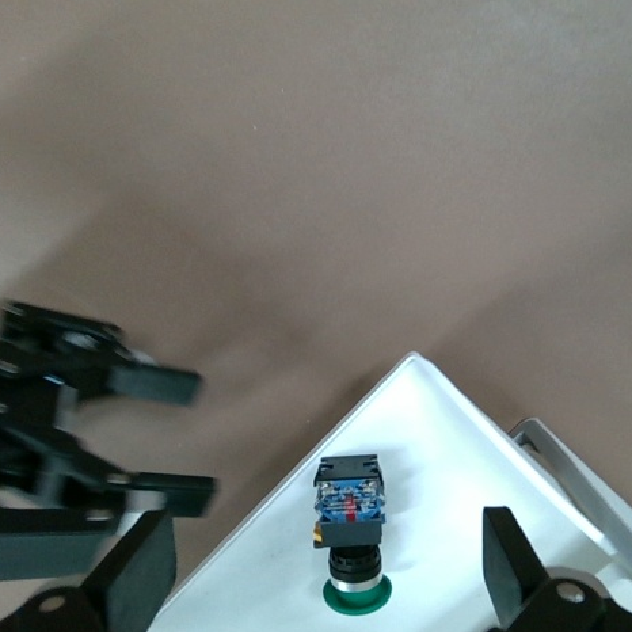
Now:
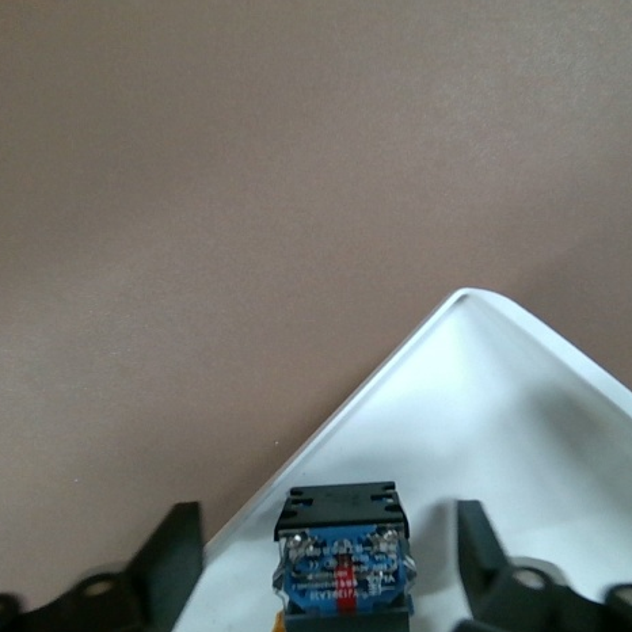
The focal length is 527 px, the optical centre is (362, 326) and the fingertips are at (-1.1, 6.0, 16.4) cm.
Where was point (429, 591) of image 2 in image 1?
[396, 512]
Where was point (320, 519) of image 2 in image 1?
[337, 476]
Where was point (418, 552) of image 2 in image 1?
[389, 491]
